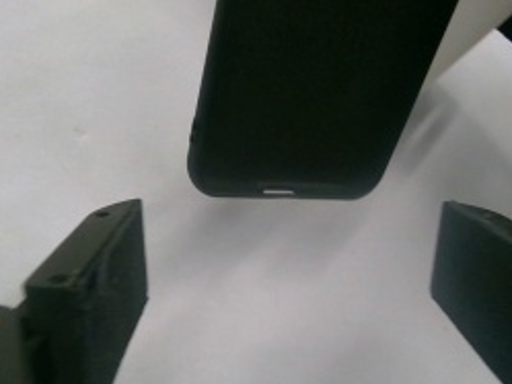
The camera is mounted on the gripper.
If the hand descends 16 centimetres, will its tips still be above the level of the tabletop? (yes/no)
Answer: no
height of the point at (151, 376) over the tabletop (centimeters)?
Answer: around 0.0 centimetres
